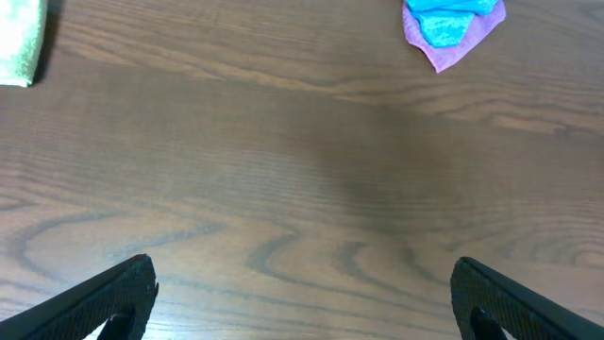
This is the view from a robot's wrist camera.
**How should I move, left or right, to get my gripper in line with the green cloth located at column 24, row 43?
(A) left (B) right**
A

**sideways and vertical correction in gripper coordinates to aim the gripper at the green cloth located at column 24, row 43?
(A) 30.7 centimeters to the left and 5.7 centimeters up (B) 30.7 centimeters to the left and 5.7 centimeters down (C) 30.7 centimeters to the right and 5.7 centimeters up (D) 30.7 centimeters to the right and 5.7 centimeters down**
A

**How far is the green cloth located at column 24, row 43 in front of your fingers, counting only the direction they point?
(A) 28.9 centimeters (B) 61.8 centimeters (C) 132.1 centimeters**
A

